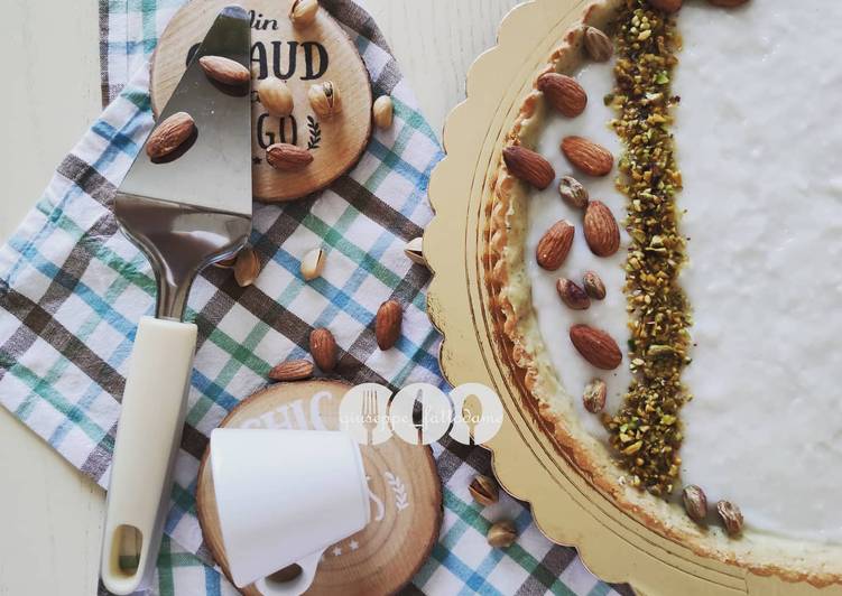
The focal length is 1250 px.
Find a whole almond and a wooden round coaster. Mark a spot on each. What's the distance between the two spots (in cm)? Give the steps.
Whole almond: pixel (601, 230), depth ≈ 50.6 cm
Wooden round coaster: pixel (387, 490), depth ≈ 54.0 cm
Offset in the image plane ≈ 14.2 cm
Depth offset = 54.0 - 50.6 = 3.4 cm
Distance = sqrt(offset in the image plane^2 + depth offset^2) = sqrt(14.2^2 + 3.4^2) = 14.6 cm
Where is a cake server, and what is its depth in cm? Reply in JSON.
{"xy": [177, 249], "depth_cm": 52.9}
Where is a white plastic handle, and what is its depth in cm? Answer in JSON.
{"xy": [146, 452], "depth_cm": 51.5}
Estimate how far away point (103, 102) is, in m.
0.56
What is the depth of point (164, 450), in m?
0.52
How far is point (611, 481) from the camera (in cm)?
50.8
